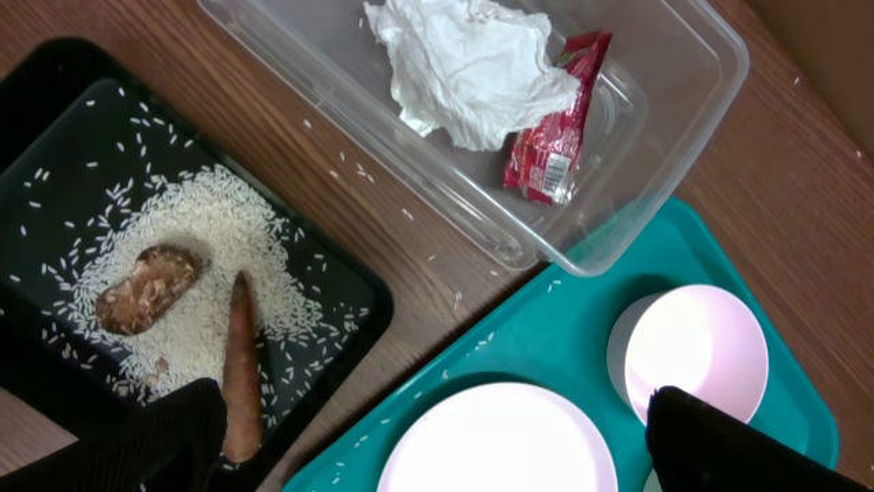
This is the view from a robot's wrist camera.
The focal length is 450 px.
From the end effector fingertips to the black tray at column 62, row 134 it is three hundred thirty-six millimetres.
Seen from the wrist camera, the red wrapper is offset from the fingertips by eighty-two millimetres to the right.
The red wrapper sits three hundred thirty-three millimetres from the camera.
